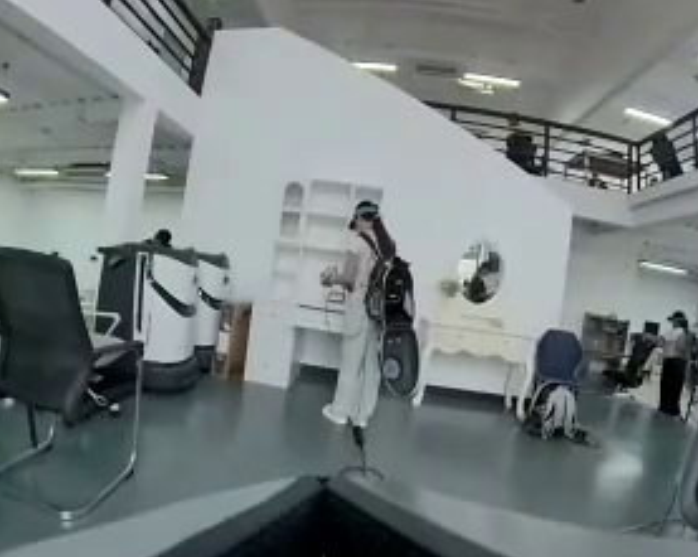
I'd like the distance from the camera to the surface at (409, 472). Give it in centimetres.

201.2

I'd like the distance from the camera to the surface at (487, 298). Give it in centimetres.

367.3

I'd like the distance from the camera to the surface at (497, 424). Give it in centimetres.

300.5

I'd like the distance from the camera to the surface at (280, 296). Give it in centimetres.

370.1

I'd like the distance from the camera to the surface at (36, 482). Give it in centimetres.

118.8

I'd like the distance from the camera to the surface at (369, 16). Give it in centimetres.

681.6

